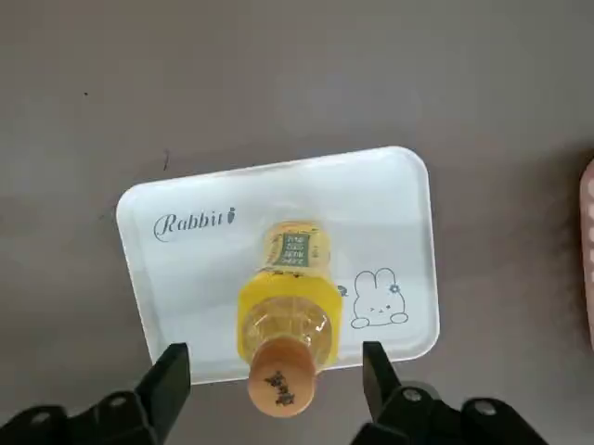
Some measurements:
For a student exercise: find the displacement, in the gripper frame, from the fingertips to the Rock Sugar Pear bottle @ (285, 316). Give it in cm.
right by 0.2, up by 0.5, forward by 2.5

